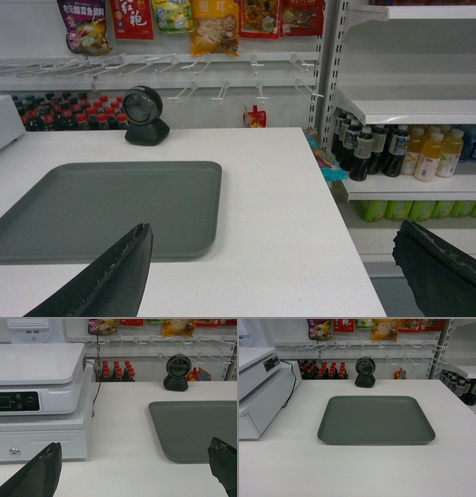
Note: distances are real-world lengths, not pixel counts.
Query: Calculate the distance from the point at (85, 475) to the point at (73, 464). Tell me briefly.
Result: 4.2 cm or so.
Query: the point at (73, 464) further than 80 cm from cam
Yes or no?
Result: No.
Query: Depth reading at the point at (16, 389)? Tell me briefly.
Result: Depth: 31.7 cm.
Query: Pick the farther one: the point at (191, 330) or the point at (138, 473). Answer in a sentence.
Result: The more distant is the point at (191, 330).
